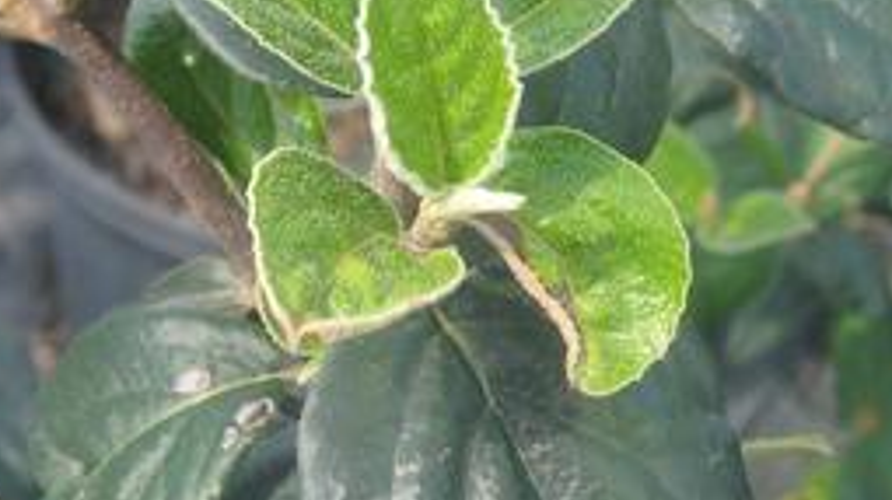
Q: Depth to the branch at x=159, y=138, please. Answer in centimeters. Round it. Number only.
A: 47
Q: distance from camera to point x=365, y=215 in centimeters? Round it. Number only.
A: 43
Q: How far from the camera would you say point x=418, y=106 is in centimeters? Round it. Number only.
A: 41
Q: I'd like to know the distance between point x=365, y=215 and the branch at x=159, y=138. Answer in centimeters. Round it. Number only.
A: 5
